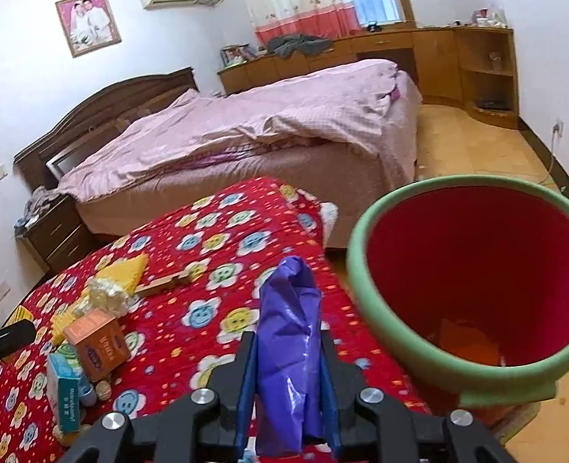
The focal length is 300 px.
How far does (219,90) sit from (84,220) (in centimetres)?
247.7

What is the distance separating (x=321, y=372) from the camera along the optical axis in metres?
0.09

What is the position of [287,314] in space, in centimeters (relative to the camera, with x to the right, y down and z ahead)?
(0.1, 3.1, 11.1)

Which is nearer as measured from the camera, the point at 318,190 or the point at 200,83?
the point at 318,190

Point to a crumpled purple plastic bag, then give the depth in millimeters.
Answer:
(289,340), 103 millimeters

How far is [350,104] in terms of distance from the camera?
832 mm

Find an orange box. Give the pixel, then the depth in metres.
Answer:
[98,345], 0.211 metres

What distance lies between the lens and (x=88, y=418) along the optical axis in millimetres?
186

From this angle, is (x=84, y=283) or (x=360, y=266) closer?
(x=360, y=266)

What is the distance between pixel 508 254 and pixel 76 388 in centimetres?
46.7

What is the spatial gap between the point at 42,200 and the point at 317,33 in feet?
10.25

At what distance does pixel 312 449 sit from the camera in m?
0.14

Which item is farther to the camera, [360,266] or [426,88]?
[426,88]

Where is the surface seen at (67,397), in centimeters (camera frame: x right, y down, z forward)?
(-17.4, 12.5, 16.3)

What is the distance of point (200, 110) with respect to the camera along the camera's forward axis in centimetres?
223.4

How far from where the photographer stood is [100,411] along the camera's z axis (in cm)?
19.2

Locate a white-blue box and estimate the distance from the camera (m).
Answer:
(63, 389), 0.164 m

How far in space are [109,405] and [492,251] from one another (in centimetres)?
44.5

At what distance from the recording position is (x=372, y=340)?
0.626 ft

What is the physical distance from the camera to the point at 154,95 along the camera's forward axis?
252.0cm
